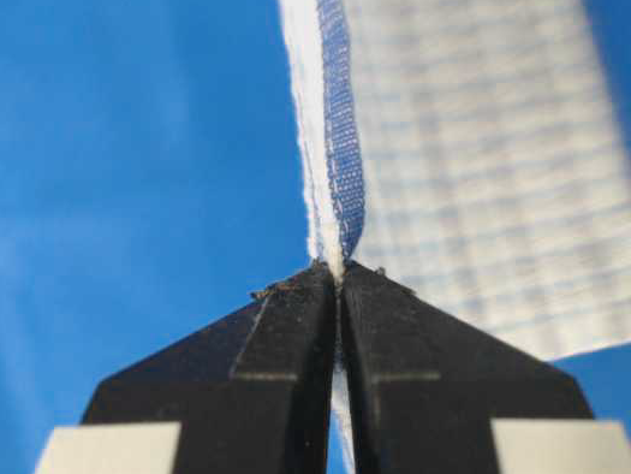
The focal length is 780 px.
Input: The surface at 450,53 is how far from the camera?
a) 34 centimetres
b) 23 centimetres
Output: a
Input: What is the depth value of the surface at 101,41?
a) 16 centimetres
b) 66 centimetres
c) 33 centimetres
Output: c
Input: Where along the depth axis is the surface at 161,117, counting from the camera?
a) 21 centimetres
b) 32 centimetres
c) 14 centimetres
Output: b
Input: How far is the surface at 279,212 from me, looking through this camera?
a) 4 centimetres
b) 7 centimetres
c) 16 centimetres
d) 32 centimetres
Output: d
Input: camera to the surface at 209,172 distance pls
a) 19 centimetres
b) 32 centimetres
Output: b
